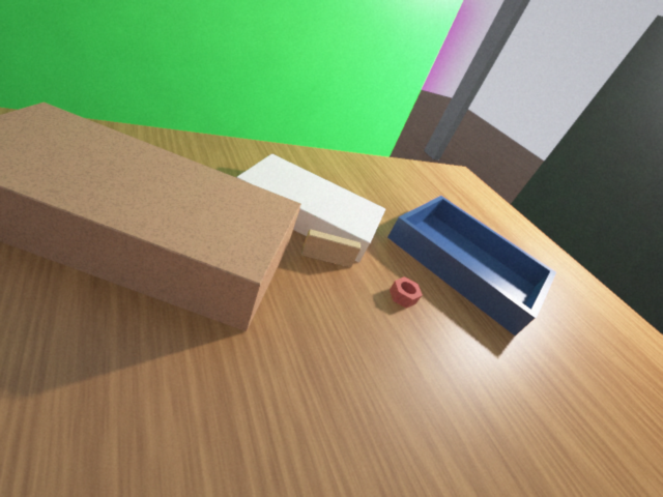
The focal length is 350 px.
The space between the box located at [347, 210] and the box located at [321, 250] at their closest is 4 millimeters.
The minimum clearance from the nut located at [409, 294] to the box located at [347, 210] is 42 millimeters.
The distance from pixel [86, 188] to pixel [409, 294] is 273 millimeters.
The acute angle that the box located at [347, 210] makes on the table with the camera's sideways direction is 20°.
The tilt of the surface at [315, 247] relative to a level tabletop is 90°.
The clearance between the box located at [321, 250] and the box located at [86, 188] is 15 millimeters.
